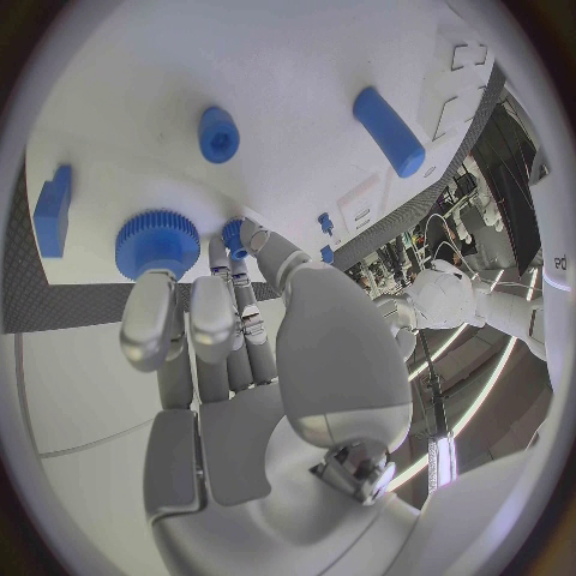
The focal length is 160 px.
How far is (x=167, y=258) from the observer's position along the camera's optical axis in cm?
8.4

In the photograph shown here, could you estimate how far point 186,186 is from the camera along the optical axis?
0.074m

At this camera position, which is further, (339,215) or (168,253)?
(339,215)

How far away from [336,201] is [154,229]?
161mm

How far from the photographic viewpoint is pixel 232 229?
0.113m

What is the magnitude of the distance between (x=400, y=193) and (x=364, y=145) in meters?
0.153

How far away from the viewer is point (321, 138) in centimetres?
8.0

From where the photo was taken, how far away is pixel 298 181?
4.34 inches

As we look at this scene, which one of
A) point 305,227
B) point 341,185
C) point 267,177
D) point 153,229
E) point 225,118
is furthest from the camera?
point 305,227

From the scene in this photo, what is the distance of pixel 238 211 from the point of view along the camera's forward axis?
11.2cm

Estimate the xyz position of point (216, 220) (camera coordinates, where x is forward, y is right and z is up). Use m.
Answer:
(0.108, -0.048, 0.039)

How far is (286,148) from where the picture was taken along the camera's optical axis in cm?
7.9

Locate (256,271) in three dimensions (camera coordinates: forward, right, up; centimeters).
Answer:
(22.1, -3.6, 1.7)

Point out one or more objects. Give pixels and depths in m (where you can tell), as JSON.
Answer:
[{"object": "cylinder", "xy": [389, 131], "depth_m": 0.049}, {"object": "block", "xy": [53, 210]}, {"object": "blue gear", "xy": [156, 244], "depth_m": 0.079}, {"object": "small blue peg", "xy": [234, 234], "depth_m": 0.113}, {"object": "round peg", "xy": [220, 133]}]

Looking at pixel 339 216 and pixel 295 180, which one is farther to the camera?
pixel 339 216

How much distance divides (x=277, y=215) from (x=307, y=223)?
5.0cm

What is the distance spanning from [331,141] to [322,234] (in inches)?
5.37

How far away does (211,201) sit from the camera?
0.301ft
